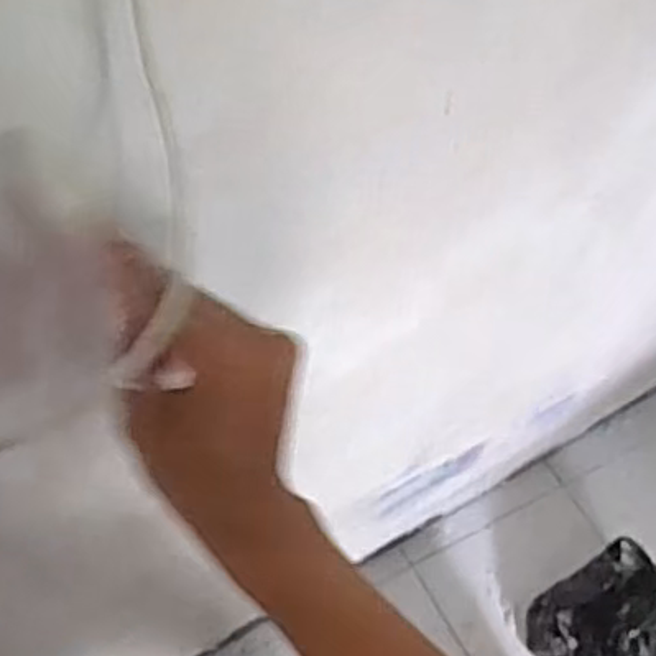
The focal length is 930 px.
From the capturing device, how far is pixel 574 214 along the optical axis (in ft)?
2.571

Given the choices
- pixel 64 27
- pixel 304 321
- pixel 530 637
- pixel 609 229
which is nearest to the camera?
pixel 64 27

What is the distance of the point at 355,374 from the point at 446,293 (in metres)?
0.100

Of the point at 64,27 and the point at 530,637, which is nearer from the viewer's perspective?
the point at 64,27

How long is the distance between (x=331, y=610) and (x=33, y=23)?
0.253 m

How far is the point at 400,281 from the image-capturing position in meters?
0.690

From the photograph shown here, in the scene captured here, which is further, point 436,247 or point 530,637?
point 530,637

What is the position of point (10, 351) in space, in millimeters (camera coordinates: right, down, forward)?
(-165, 12, 470)

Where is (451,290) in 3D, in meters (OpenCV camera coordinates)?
(0.098, -0.030, 0.758)

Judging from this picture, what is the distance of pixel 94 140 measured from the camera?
0.384 meters

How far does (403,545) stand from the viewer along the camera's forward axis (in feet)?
4.939

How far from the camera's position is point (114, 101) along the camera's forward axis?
0.379 metres

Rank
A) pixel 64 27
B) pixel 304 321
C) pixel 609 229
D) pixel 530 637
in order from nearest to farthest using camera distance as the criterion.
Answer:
1. pixel 64 27
2. pixel 304 321
3. pixel 609 229
4. pixel 530 637

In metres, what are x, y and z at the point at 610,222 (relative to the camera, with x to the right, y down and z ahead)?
(0.247, -0.092, 0.843)

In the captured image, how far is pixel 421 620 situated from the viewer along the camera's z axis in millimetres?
1477

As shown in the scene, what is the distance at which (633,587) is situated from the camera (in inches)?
56.05

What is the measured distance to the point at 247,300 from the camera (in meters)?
0.576

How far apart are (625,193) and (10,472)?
54.9 centimetres

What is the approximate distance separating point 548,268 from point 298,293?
313 millimetres

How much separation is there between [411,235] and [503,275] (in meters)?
0.181

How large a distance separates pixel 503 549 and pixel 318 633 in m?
1.217

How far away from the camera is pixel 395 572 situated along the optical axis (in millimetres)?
1517

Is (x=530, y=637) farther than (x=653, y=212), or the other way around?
(x=530, y=637)
